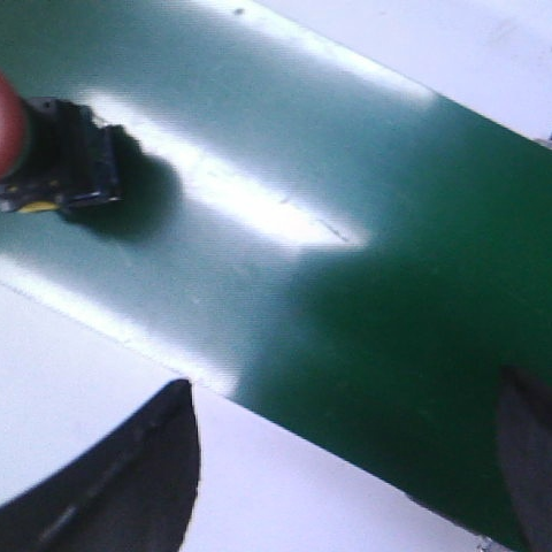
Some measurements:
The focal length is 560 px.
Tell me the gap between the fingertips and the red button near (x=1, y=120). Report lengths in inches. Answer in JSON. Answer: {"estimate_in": 3.5}
